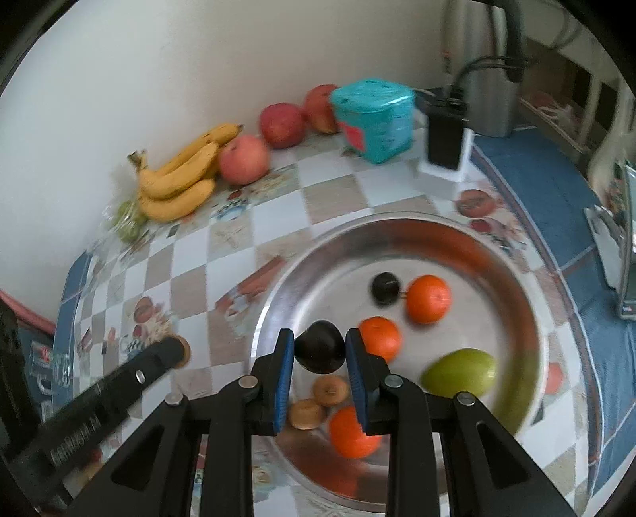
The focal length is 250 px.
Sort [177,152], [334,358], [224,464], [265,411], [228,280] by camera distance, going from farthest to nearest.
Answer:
1. [177,152]
2. [228,280]
3. [334,358]
4. [265,411]
5. [224,464]

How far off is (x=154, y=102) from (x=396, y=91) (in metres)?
0.39

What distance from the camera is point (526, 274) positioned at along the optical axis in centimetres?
16.6

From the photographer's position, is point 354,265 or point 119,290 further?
point 119,290

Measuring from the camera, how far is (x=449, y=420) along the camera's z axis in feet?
0.20

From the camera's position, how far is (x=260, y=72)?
28.9cm

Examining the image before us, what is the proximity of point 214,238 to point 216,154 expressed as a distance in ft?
0.42

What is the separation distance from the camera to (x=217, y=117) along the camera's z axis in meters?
0.34

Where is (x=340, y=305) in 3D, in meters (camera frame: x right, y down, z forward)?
(0.020, 0.027, 0.208)

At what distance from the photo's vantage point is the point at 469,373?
0.13 metres

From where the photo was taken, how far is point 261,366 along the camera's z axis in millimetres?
89

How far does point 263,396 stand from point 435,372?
12.5 cm

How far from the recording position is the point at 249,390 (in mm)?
73

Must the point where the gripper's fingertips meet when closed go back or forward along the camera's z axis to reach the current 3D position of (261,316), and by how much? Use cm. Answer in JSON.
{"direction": "forward", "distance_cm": 6.1}

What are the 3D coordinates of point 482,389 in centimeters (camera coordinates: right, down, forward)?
(11.0, 7.6, 12.0)

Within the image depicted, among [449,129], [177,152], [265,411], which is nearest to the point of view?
[265,411]

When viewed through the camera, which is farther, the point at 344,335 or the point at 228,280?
the point at 228,280

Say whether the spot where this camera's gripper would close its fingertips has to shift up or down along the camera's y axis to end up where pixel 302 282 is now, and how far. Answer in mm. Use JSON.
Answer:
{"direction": "up", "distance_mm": 29}

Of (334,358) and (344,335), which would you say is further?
(344,335)

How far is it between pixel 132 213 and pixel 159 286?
173 millimetres

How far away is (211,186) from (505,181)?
0.39 meters

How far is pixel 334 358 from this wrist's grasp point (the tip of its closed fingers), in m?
0.01

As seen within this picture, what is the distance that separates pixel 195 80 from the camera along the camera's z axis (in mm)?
271

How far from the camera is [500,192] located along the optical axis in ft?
0.68

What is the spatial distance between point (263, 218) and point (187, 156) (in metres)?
0.19

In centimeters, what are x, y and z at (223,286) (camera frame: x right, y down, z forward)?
(-10.2, 1.4, 25.4)

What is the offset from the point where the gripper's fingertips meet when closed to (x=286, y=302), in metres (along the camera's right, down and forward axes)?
(-0.026, -0.012, 0.073)
